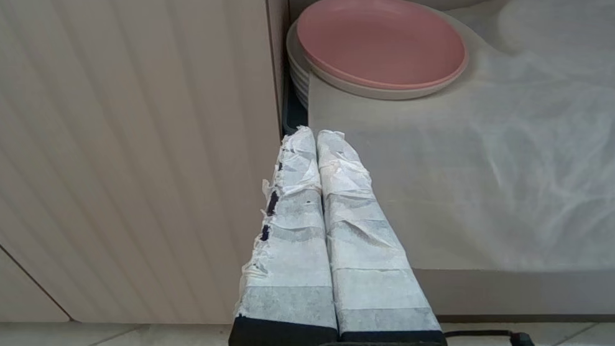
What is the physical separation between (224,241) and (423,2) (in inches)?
19.40

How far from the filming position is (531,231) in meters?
0.492

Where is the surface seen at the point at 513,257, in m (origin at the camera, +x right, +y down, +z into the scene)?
(0.258, 0.106, 0.523)

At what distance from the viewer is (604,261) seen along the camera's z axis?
52.3cm

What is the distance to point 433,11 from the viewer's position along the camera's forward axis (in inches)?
21.92

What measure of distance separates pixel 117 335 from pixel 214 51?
24.09 inches

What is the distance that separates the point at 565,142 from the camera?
42.7cm

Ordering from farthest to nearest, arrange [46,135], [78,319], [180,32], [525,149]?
[78,319]
[525,149]
[46,135]
[180,32]

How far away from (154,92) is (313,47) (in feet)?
0.623

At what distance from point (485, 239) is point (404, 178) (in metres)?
0.150

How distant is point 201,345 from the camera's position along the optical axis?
677 mm

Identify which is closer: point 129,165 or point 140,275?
point 129,165

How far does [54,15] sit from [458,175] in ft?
1.297

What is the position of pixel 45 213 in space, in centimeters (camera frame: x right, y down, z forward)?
(-30.6, 4.8, 45.2)

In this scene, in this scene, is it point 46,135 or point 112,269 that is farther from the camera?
point 112,269

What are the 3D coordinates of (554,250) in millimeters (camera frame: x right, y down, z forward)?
(302, 95, 514)

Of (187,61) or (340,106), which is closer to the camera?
(187,61)

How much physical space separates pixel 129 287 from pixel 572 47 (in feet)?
2.149

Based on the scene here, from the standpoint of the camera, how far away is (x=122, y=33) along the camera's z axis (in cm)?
29.8

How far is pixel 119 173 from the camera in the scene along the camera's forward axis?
0.405 m

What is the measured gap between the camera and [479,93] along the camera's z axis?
44.3 centimetres

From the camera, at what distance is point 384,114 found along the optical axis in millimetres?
419

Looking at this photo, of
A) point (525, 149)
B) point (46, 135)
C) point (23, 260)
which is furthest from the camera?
point (23, 260)
